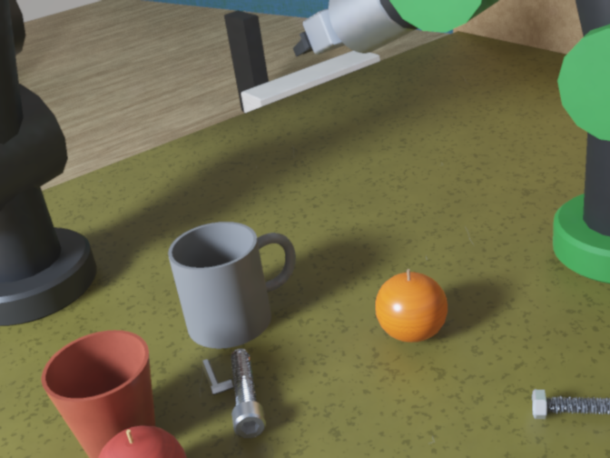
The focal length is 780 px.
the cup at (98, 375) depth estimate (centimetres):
62.2
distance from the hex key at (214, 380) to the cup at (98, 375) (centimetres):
9.5
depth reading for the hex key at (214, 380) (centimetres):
65.2
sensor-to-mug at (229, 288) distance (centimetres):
66.8
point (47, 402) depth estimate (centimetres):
66.6
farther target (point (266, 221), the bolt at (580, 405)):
point (266, 221)
